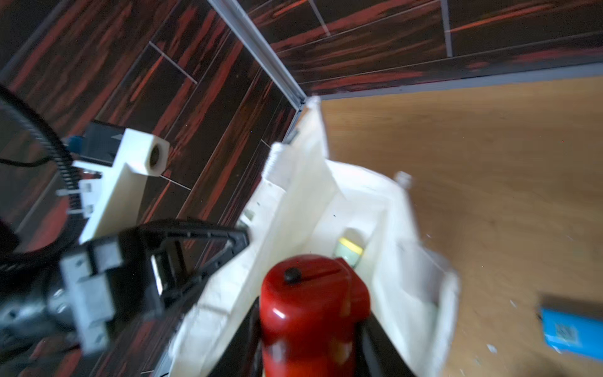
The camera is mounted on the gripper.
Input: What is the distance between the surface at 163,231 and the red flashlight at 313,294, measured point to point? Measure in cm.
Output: Approximately 14.3 centimetres
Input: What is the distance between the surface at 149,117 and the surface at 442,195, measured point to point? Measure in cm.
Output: Approximately 59.7 centimetres
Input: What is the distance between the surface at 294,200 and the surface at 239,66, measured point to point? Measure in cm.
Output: Approximately 50.3 centimetres
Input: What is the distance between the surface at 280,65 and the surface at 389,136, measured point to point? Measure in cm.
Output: Approximately 37.8 centimetres
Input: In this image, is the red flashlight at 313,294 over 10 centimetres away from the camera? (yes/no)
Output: No
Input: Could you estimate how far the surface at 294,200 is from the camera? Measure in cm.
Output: Approximately 22.3 centimetres
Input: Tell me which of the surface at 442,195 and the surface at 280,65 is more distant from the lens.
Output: The surface at 280,65
